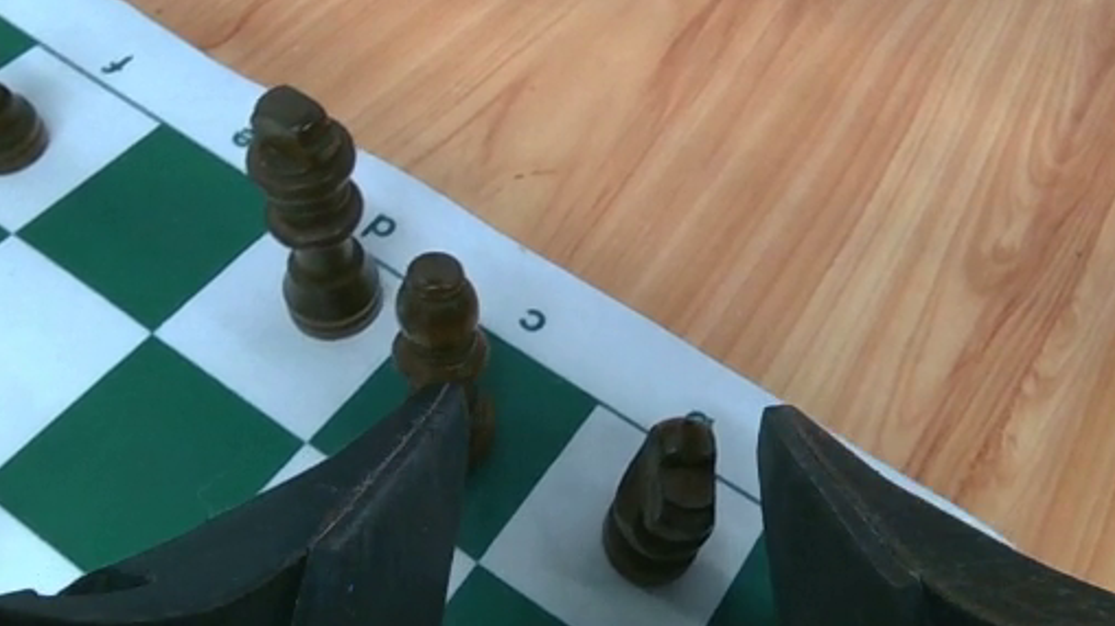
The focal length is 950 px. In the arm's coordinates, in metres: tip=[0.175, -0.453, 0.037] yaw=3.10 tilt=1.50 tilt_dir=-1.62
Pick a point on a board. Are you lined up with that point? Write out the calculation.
Board: at (3, 353)
Going straight down, the gripper lands at: (598, 481)
Error right in the image ~ -0.107 m
Error up in the image ~ 0.016 m
Image right, in the arm's axes = (cos(yaw), sin(yaw)) = (cos(3.10), sin(3.10)) = (-0.999, 0.042)
Image up, in the arm's axes = (-sin(yaw), cos(yaw)) = (-0.042, -0.999)
Move = error right * image right + error up * image up = -0.107 * (-0.999, 0.042) + 0.016 * (-0.042, -0.999) = (0.106, -0.020) m
New position = tip + move = (0.175, -0.453) + (0.106, -0.020) = (0.281, -0.473) m
Distance to move = sqrt(0.106**2 + (-0.020)**2) = 0.108 m
Lined up (within 0.02 m)? 0.108 >= 0.02, so no
